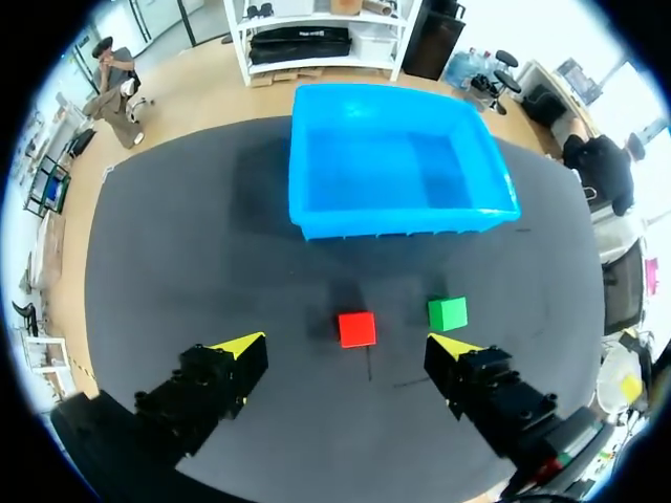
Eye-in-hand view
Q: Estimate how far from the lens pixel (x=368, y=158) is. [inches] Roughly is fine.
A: 10 in.
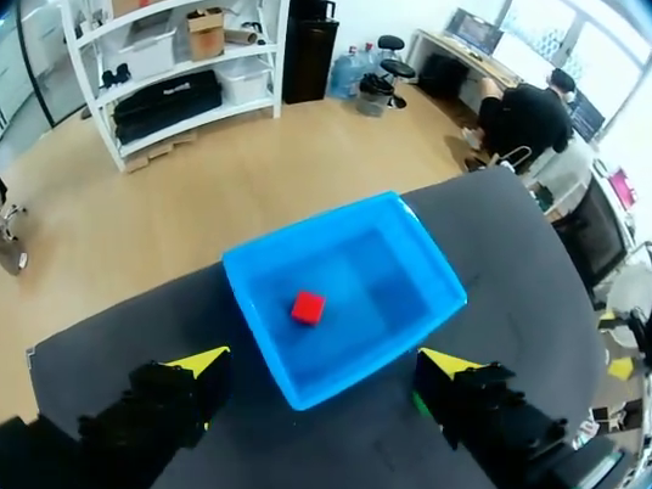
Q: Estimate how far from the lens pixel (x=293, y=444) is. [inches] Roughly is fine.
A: 9 in.
